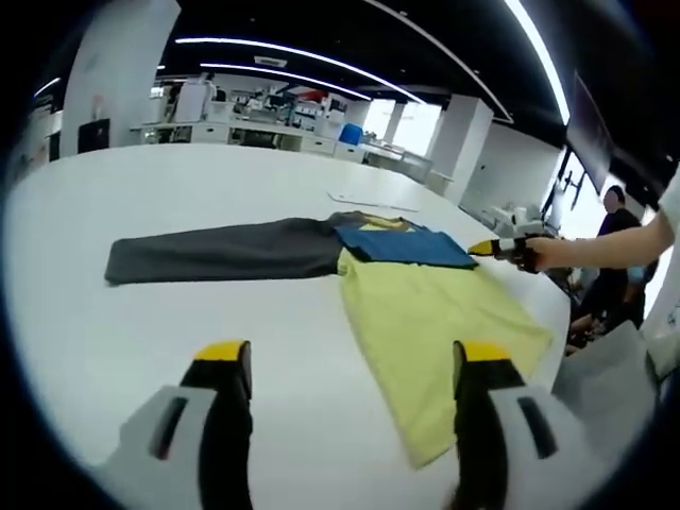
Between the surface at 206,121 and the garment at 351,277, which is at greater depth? The surface at 206,121
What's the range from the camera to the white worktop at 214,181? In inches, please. 17.3 in
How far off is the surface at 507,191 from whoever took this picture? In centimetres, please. 409.0 cm
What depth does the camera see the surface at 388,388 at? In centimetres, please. 16.6 cm
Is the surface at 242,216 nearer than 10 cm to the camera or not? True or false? False
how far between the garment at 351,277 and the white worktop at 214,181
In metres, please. 0.406 m
